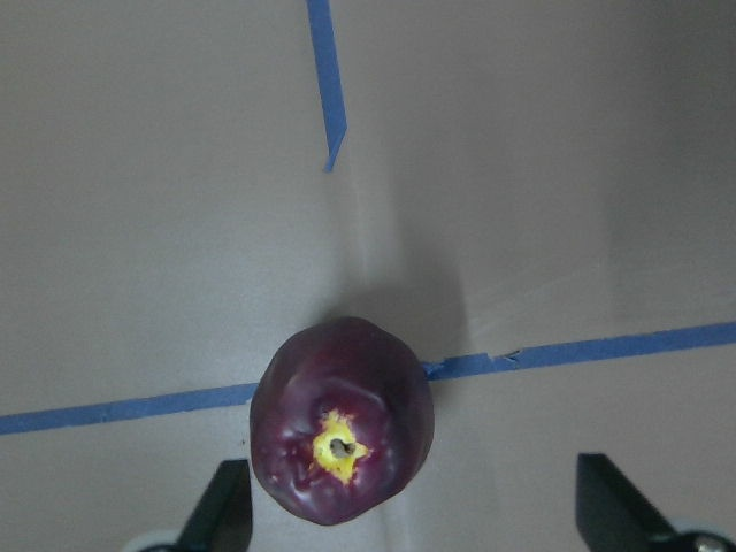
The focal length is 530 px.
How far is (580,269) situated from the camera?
0.238 meters

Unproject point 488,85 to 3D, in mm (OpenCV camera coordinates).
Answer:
(50, -82, 233)

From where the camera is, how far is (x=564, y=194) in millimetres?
235

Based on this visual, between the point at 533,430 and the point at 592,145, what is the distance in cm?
13.2

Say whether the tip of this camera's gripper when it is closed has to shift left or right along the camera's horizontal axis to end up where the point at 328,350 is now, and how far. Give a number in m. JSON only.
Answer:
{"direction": "left", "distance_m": 0.028}

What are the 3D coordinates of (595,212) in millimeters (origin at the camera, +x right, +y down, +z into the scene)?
(97, -27, 235)

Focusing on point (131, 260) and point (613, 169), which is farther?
point (131, 260)

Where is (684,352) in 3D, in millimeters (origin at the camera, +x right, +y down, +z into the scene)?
(139, 36, 238)

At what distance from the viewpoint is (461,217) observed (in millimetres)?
240

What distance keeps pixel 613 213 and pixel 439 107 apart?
0.294ft

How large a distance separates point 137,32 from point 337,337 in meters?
0.169

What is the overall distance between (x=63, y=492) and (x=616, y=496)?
10.67 inches

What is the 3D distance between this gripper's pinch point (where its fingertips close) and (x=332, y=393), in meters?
0.045

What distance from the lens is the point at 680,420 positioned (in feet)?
0.794

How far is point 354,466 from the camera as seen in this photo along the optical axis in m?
0.192

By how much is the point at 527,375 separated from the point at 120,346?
0.644 feet

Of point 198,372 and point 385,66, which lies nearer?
point 385,66

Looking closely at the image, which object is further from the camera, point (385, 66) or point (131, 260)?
point (131, 260)

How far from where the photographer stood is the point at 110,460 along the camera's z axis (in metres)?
0.268

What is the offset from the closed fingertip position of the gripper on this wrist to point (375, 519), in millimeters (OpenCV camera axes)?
(-11, 61, 100)

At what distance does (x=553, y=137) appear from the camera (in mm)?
233

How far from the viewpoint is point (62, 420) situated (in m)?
0.268

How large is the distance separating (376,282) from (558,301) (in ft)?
0.272

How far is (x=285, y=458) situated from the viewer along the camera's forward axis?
0.641ft

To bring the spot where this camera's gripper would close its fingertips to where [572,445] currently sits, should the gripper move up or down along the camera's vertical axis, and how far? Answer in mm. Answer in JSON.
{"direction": "down", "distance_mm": 21}
